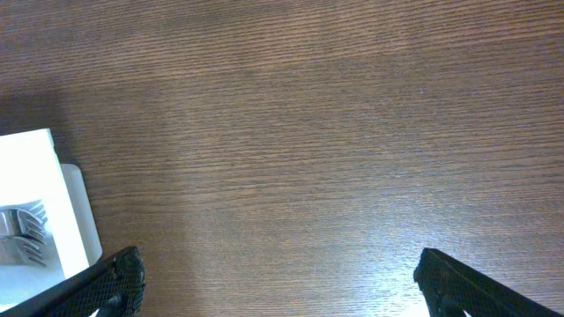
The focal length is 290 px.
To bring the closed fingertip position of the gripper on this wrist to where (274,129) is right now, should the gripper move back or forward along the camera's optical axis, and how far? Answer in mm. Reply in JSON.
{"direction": "forward", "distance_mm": 121}

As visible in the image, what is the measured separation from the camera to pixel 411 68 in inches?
7.96

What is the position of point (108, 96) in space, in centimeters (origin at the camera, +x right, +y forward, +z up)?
(-13.3, 22.2, 4.8)

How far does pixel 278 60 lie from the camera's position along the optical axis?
20.8 centimetres

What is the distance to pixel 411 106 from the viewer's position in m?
0.206

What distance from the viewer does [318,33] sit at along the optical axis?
0.668ft

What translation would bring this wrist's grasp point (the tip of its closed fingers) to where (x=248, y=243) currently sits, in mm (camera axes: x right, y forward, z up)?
(-25, 135, -34)

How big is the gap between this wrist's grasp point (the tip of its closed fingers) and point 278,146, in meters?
0.130

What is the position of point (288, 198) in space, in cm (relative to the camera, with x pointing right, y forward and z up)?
(0.7, 22.2, -3.2)

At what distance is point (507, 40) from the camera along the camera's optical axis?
19.5cm

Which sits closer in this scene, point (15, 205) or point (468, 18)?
point (468, 18)

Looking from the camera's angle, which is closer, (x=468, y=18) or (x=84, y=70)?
(x=468, y=18)

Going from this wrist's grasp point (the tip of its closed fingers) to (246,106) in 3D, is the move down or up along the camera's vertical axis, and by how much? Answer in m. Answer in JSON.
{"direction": "up", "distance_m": 0.073}

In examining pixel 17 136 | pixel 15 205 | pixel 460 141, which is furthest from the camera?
pixel 15 205

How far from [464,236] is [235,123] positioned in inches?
7.66

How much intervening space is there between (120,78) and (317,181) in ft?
0.563

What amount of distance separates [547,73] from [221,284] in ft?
0.945

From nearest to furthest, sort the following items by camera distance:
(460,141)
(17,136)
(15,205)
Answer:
(17,136), (460,141), (15,205)

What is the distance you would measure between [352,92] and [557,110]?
0.143 meters

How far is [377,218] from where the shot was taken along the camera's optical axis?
0.219m

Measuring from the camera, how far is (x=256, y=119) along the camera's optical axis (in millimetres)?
215

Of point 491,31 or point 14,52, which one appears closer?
point 491,31

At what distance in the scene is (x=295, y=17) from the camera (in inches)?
8.01

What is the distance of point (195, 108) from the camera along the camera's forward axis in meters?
0.218

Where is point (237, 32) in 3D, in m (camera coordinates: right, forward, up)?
(-0.031, 0.208, 0.091)

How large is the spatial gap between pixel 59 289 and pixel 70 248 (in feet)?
0.499

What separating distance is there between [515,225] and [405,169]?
0.093 meters
